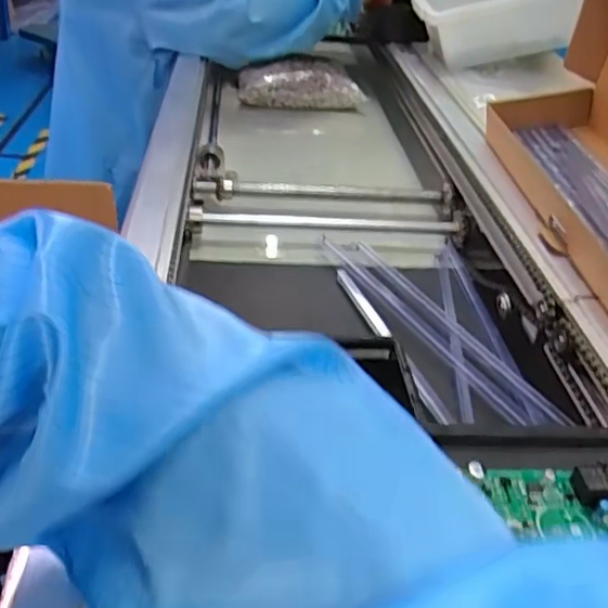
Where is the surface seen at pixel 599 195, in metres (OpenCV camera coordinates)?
(0.302, -0.111, 0.666)

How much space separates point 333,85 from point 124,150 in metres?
0.482

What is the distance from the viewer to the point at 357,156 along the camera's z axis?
1174 millimetres

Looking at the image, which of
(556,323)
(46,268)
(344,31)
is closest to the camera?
(46,268)

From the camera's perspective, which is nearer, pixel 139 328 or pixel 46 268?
pixel 46 268

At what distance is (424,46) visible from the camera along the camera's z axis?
3.769 ft

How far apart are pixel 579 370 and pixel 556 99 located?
40.4cm

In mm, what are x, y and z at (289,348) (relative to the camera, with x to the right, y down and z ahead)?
(-6, 17, 251)

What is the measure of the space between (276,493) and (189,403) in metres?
0.046

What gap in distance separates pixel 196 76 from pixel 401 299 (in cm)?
60.4

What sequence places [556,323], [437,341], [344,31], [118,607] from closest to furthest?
[118,607] < [556,323] < [437,341] < [344,31]

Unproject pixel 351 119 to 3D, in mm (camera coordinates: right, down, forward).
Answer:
(87, -339, 1181)

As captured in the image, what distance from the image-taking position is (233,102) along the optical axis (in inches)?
46.84

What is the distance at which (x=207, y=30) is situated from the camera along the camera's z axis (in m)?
0.990

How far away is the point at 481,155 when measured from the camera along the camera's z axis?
825 mm

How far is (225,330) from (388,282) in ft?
1.572

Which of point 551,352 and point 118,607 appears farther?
point 551,352

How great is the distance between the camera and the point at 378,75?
3.968 feet

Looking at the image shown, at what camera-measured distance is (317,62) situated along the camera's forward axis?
3.921 ft

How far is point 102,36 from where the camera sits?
1.072m

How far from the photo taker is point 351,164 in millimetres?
1161

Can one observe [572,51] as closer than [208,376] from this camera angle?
No

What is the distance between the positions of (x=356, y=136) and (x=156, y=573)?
102.8 cm
